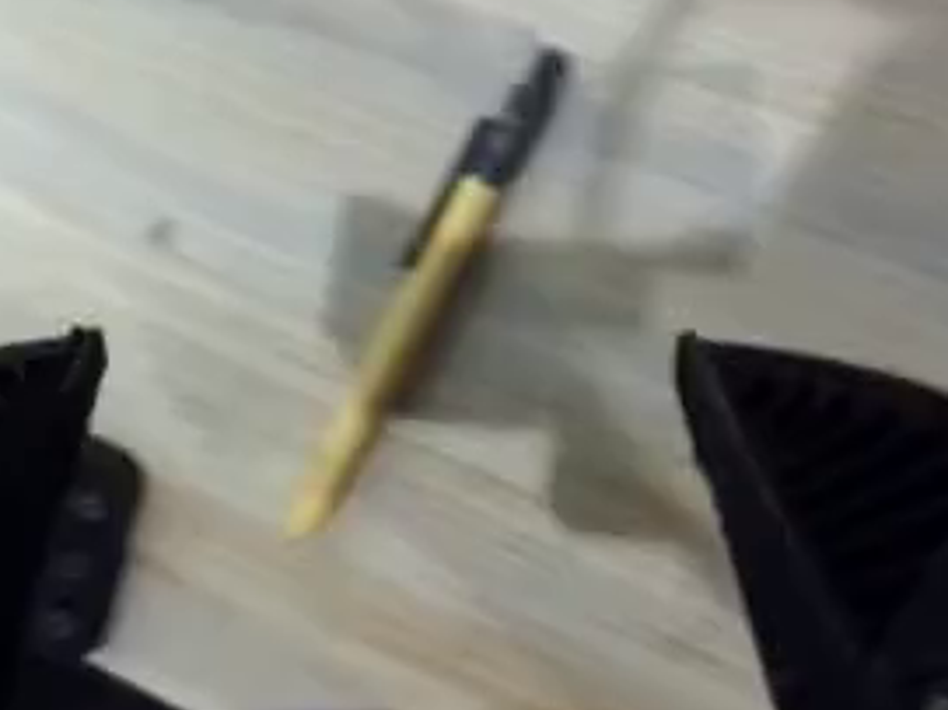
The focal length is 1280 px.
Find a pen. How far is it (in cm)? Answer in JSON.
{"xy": [505, 138], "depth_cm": 30.4}
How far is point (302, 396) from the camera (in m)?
0.344
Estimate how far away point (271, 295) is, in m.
0.342
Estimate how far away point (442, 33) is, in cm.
31.2
